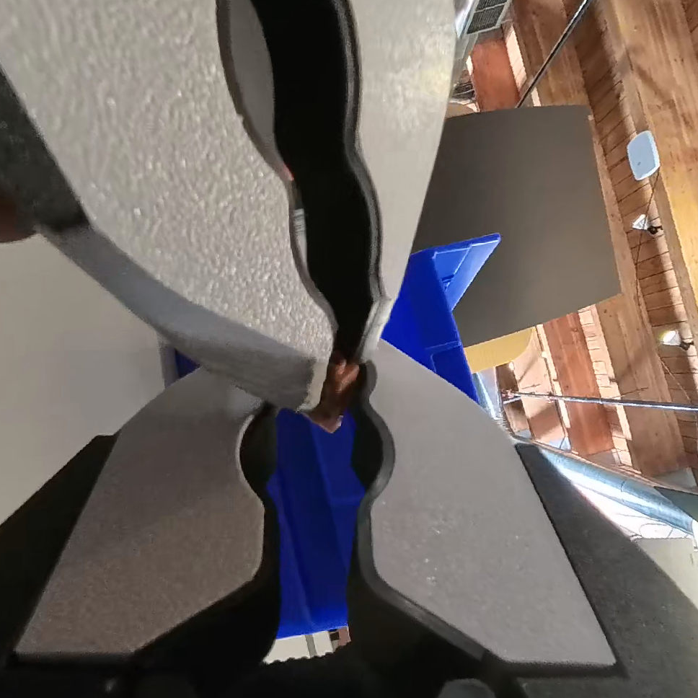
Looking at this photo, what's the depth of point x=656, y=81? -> I'd estimate 142.3 inches.
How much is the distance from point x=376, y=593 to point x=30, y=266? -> Estimated: 7.8 inches.
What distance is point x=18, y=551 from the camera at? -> Looks like 2.8 inches.
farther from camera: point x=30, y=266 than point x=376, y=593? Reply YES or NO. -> YES
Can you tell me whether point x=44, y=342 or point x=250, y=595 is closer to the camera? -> Looks like point x=250, y=595.
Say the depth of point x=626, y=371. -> Roughly 188.2 inches.
